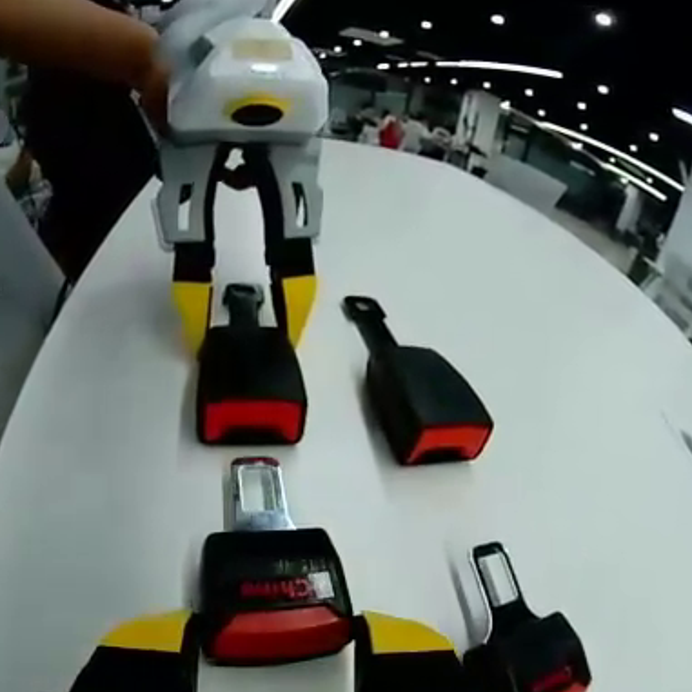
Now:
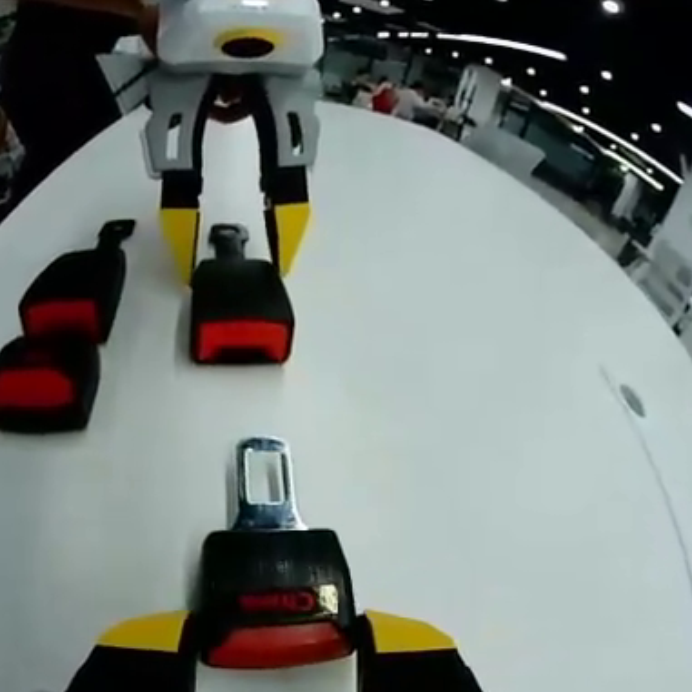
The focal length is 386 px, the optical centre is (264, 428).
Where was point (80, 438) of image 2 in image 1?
hidden
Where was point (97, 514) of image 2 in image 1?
hidden
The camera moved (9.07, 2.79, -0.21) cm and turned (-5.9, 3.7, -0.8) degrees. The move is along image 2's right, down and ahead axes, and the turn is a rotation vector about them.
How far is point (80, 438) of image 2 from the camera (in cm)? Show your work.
Same point in image 1: hidden, so can't triangulate
Estimated depth ≈ 16.7 cm
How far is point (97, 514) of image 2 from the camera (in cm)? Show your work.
Same point in image 1: hidden, so can't triangulate
Estimated depth ≈ 14.8 cm
